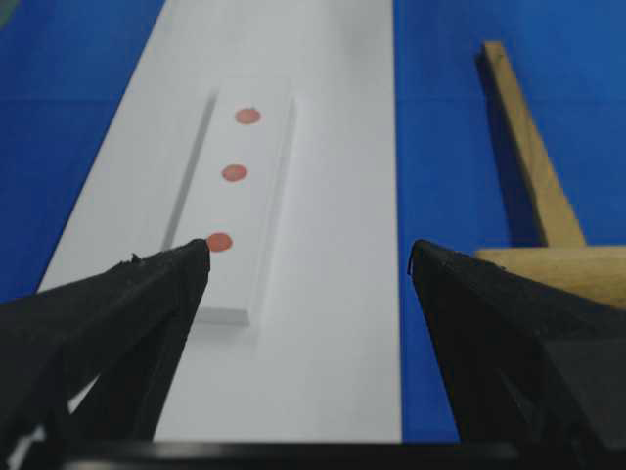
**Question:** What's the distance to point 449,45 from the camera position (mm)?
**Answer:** 558 mm.

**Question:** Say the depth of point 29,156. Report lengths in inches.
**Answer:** 19.0 in.

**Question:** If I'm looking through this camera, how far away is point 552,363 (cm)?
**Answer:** 8.9 cm.

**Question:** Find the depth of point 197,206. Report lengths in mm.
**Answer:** 411 mm.

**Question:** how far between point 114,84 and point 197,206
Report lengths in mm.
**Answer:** 194 mm.

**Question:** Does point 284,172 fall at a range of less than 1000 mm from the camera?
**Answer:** Yep.

